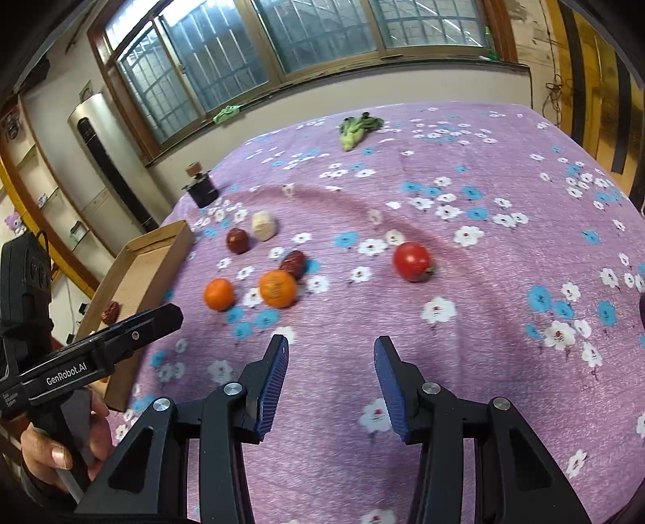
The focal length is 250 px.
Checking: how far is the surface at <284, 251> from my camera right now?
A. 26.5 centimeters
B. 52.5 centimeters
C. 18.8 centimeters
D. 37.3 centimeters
A. 26.5 centimeters
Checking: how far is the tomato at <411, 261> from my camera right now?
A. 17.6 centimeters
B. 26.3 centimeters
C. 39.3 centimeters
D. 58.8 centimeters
A. 17.6 centimeters
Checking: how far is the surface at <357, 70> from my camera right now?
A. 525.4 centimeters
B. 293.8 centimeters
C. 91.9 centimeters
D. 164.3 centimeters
C. 91.9 centimeters
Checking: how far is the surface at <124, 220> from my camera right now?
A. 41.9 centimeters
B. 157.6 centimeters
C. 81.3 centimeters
B. 157.6 centimeters
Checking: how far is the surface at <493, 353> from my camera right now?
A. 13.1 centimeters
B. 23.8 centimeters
A. 13.1 centimeters
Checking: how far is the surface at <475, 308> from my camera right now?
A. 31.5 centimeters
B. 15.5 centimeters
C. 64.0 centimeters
B. 15.5 centimeters
